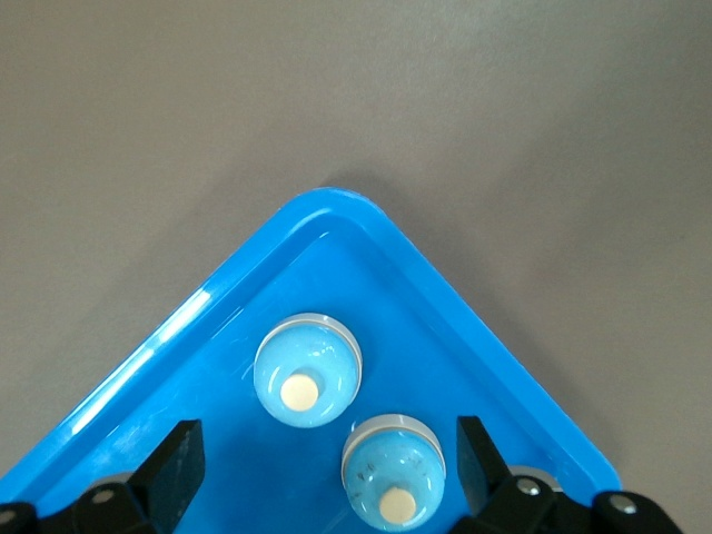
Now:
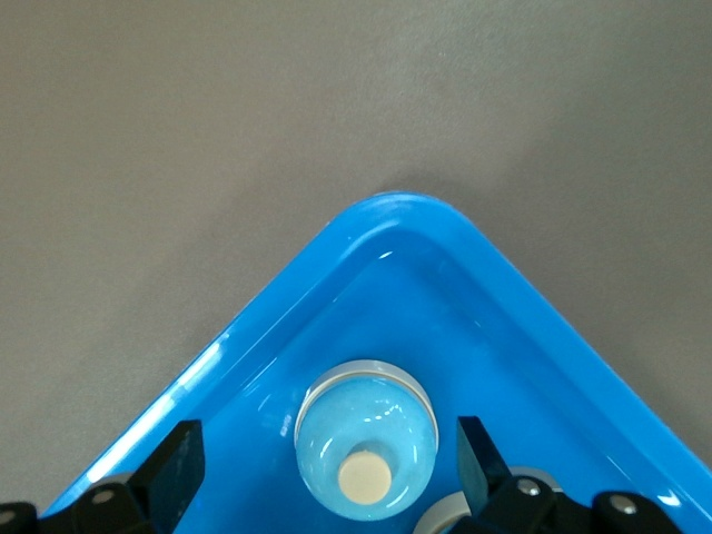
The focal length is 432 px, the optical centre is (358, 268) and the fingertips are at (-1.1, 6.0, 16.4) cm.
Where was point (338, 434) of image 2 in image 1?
[284, 363]
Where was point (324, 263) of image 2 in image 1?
[276, 238]
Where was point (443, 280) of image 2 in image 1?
[367, 256]
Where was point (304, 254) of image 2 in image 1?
[261, 231]
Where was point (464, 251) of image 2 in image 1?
[378, 234]
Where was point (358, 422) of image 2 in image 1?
[299, 355]
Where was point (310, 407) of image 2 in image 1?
[266, 345]
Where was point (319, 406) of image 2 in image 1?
[272, 343]
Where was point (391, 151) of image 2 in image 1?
[333, 154]
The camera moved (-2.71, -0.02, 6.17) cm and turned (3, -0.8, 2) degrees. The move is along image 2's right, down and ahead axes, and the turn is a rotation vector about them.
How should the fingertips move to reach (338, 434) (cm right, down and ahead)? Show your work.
Match in image 1: (284, 363)
Lens distortion: small
With the camera's turn undone = (284, 363) rotated by (-3, 0.8, -2) degrees = (293, 389)
Shift in x = 293 − 338 = -45 px
Pixels from centre = 293 − 358 = -65 px
Depth = (focal length × move right − pixels from centre × move ahead) ÷ shift = (432 × (-2.71) − (-65) × 6.17) ÷ (-45) = (-1170.72 − (-401.05)) ÷ (-45) = -769.67 ÷ (-45) = 17.1 cm
Right of the camera = (x − centre x) × depth ÷ focal length = (338 − 358) × 17.1 ÷ 432 = -0.8 cm
Down from the camera = (y − centre y) × depth ÷ focal length = (434 − 268) × 17.1 ÷ 432 = 6.6 cm
From the fingertips = (right, down, depth) − fingertips = (-0.8, 6.6, 17.1) − (-1.1, 6.0, 16.4) = (0.3, 0.6, 0.7) cm
Between the fingers? maybe
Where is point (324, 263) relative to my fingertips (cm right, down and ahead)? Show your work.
Match in image 1: (276, 238)
Lens distortion: small
With the camera's turn undone = (276, 238) rotated by (-3, 0.8, -2) degrees = (282, 263)
Shift in x = 282 − 324 = -42 px
Pixels from centre = 282 − 358 = -76 px
Depth = (focal length × move right − pixels from centre × move ahead) ÷ shift = (432 × (-2.71) − (-76) × 6.17) ÷ (-42) = (-1170.72 − (-468.92)) ÷ (-42) = -701.8 ÷ (-42) = 16.7 cm
Right of the camera = (x − centre x) × depth ÷ focal length = (324 − 358) × 16.7 ÷ 432 = -1.3 cm
Down from the camera = (y − centre y) × depth ÷ focal length = (263 − 268) × 16.7 ÷ 432 = -0.2 cm
From the fingertips = (right, down, depth) − fingertips = (-1.3, -0.2, 16.7) − (-1.1, 6.0, 16.4) = (-0.2, -6.2, 0.3) cm
Between the fingers? no
